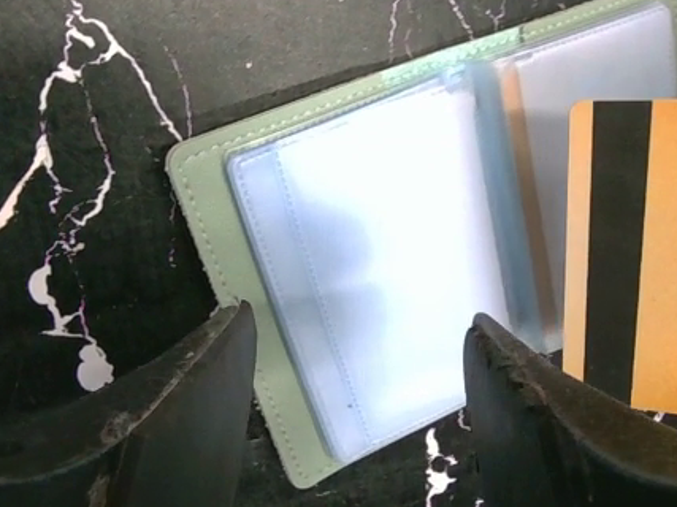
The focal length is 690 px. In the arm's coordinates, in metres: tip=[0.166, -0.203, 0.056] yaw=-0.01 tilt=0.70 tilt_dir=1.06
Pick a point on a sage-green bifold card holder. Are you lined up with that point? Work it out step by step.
Sage-green bifold card holder: pixel (370, 197)
Where the gripper would land if it went straight down: (309, 279)
Offset right in the picture ≈ 0.016 m
Offset up in the picture ≈ 0.021 m
Picture right, in the arm's axes = (cos(yaw), sin(yaw)) = (cos(-0.01), sin(-0.01)) = (1.000, -0.010)
Picture up, in the arm's axes = (-sin(yaw), cos(yaw)) = (0.010, 1.000)
Move = offset right × picture right + offset up × picture up = 0.016 × (1.000, -0.010) + 0.021 × (0.010, 1.000) = (0.016, 0.021) m
Goal = tip + move = (0.166, -0.203) + (0.016, 0.021) = (0.182, -0.182) m
Distance to move = √(0.016² + 0.021²) = 0.026 m
Lined up (within 0.02 m)? 0.026 ≥ 0.02, so no
